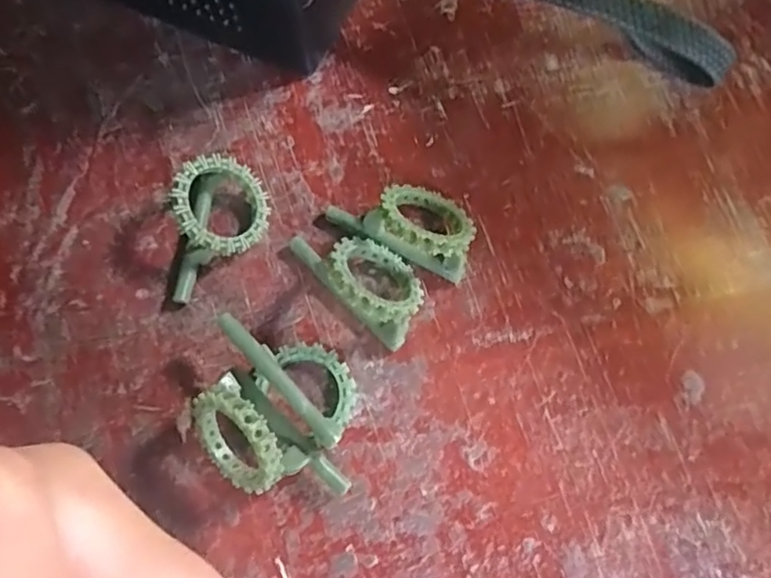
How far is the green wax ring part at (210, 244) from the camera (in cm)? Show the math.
Opposite edges: (184, 162), (188, 303)
True size ≈ 3.7 cm
Apparent size = √((188 - 184)² + (303 - 162)²) = 141 px
Focal length ≈ 600 px
Distance = focal length × true size / apparent size = 600 × 3.7 / 141 = 15.7 cm
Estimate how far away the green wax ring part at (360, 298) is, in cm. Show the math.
Opposite edges: (295, 236), (402, 344)
True size ≈ 3.9 cm
Apparent size = √((402 - 295)² + (344 - 236)²) = 152 px
Distance = focal length × true size / apparent size = 600 × 3.9 / 152 = 15.4 cm
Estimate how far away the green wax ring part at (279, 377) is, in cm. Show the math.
Opposite edges: (219, 316), (337, 442)
True size ≈ 4.3 cm
Apparent size = √((337 - 219)² + (442 - 316)²) = 173 px
Distance = focal length × true size / apparent size = 600 × 4.3 / 173 = 14.9 cm
